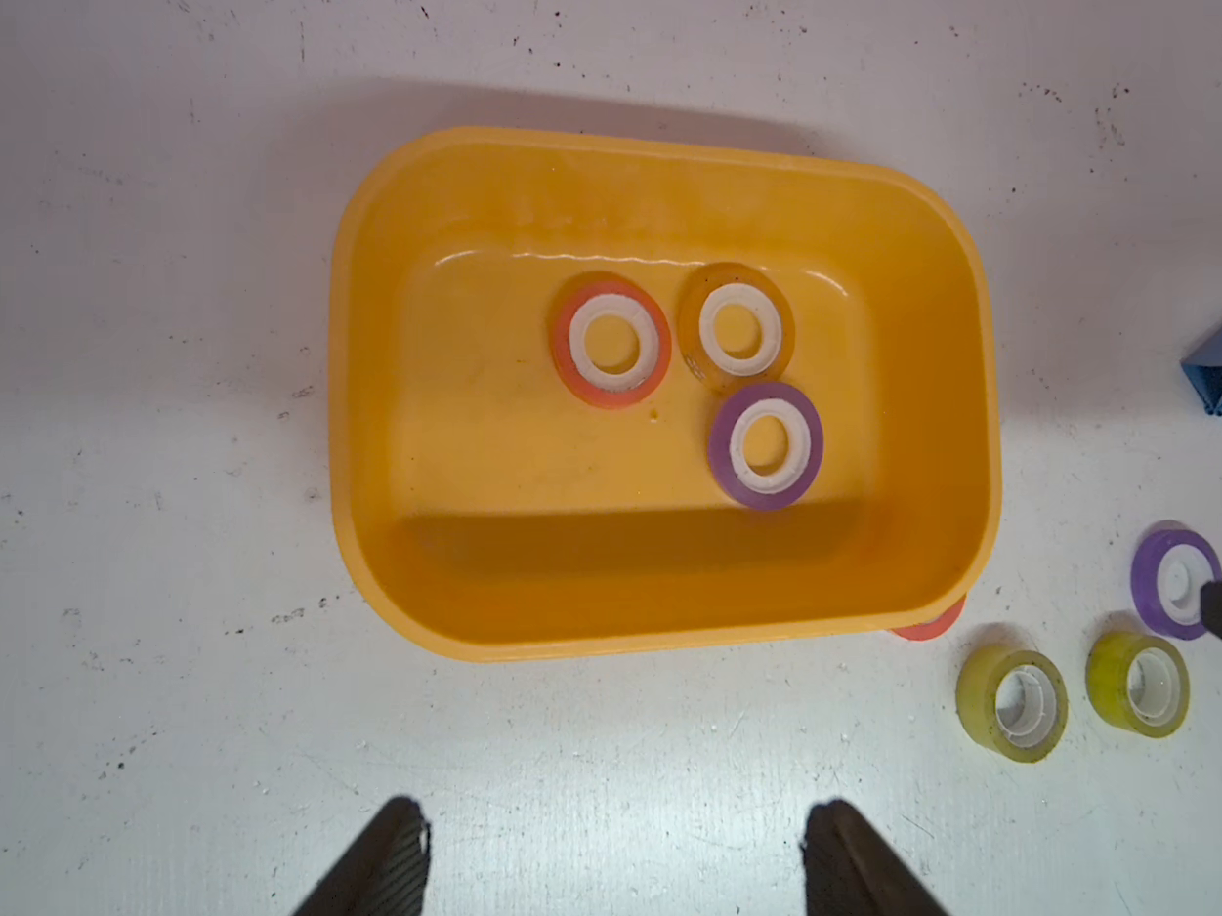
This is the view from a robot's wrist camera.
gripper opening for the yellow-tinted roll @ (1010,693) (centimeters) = 5
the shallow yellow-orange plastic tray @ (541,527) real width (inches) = 7
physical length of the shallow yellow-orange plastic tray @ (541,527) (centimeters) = 24
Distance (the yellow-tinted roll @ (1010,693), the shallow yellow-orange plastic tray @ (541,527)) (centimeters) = 24
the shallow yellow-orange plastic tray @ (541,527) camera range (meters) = 0.28
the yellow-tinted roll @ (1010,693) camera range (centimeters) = 32
